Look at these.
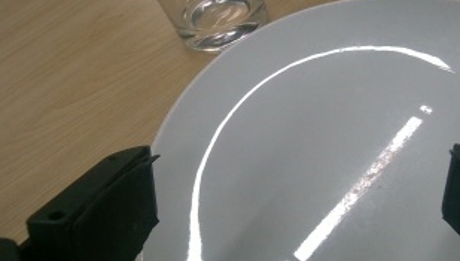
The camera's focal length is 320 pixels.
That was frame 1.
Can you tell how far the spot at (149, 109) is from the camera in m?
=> ~0.205 m
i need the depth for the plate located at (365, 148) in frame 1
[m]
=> ~0.139 m
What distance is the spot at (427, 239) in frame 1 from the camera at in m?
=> ~0.111 m
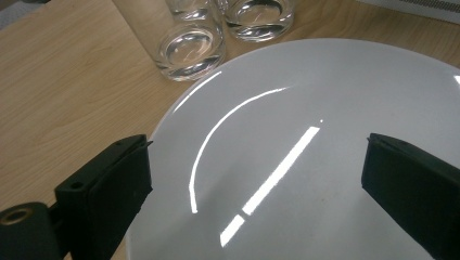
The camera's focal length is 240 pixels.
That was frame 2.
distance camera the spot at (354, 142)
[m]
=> ~0.136 m
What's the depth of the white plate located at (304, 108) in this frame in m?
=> ~0.153 m
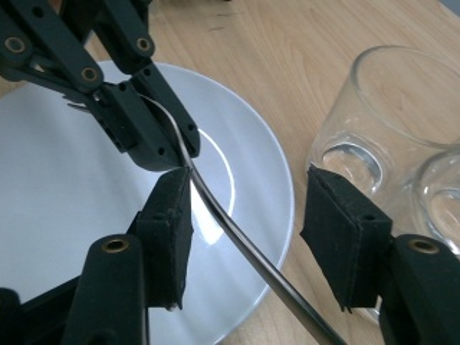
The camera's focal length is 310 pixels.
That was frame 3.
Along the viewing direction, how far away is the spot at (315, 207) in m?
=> ~0.090 m
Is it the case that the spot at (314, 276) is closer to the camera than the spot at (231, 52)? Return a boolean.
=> true
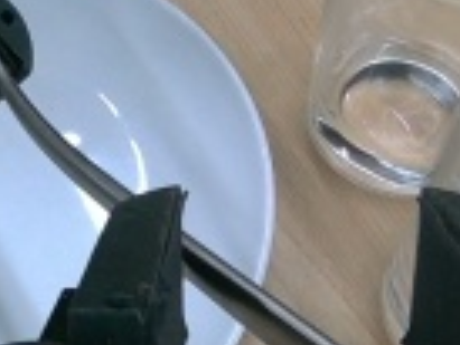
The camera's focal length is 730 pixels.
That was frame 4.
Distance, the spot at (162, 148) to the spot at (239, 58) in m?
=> ~0.059 m
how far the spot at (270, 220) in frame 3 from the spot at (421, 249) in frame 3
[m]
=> ~0.117 m
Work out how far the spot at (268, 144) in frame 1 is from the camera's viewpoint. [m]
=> ~0.154 m
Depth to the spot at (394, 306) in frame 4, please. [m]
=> ~0.209 m
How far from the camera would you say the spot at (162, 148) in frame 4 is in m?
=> ~0.226 m
